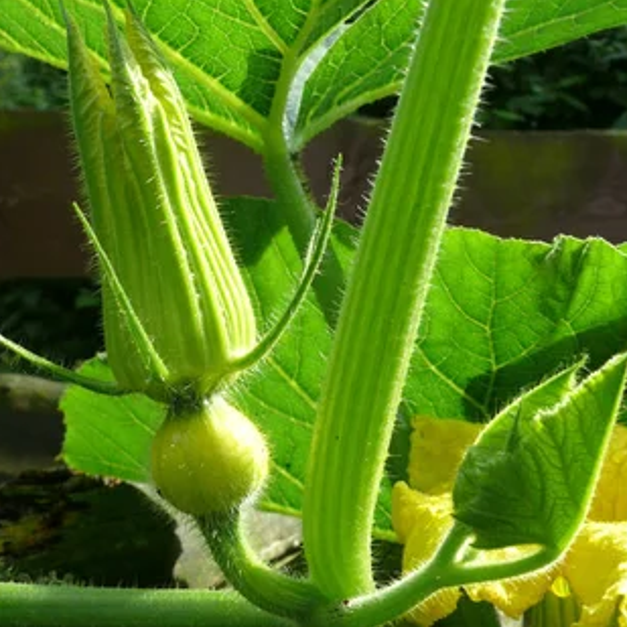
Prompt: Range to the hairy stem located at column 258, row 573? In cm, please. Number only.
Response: 42.3

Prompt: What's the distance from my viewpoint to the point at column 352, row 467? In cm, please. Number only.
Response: 40.7

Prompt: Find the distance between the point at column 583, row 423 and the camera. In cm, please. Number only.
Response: 36.9

